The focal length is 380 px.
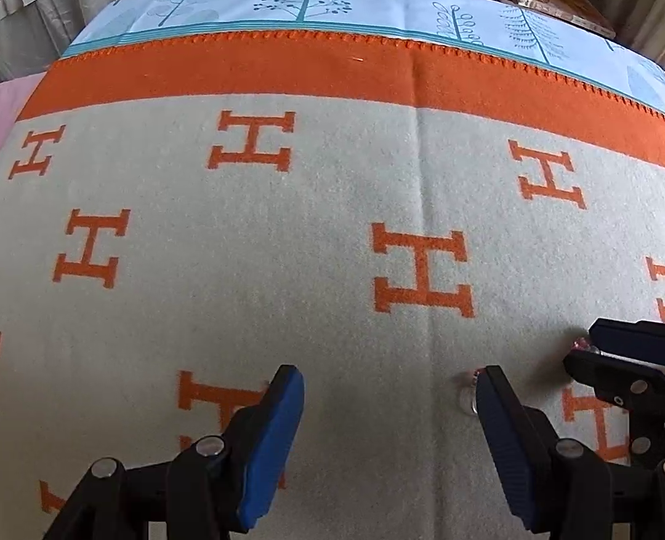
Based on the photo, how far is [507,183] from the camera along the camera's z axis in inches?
7.60

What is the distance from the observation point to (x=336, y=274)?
17.1 centimetres

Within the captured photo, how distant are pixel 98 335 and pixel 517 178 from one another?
239mm

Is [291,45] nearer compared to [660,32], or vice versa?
[291,45]

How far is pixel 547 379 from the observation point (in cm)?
15.1

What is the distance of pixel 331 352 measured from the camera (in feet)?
0.515

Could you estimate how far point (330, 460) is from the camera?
139 millimetres

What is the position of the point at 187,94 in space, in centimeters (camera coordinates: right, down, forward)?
(-9.9, -11.4, 21.8)

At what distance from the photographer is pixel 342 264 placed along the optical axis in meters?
0.173

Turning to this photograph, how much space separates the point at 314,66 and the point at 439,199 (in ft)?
0.418

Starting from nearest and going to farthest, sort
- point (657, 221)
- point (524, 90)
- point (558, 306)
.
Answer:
point (558, 306) → point (657, 221) → point (524, 90)

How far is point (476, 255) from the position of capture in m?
0.175

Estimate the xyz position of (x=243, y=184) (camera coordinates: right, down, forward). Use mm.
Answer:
(-47, -44, 189)

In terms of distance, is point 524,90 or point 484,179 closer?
point 484,179

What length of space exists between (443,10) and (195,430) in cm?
36.2

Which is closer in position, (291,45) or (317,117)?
(317,117)

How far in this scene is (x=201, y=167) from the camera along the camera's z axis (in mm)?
194

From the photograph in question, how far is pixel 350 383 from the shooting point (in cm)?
15.2

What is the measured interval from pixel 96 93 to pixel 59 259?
13.9cm

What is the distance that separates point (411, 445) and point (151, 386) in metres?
0.115

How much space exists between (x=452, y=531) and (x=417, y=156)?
18.8cm

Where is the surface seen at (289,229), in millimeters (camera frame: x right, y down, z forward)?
(-21, -19, 179)

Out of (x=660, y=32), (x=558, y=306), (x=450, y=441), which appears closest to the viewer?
(x=450, y=441)
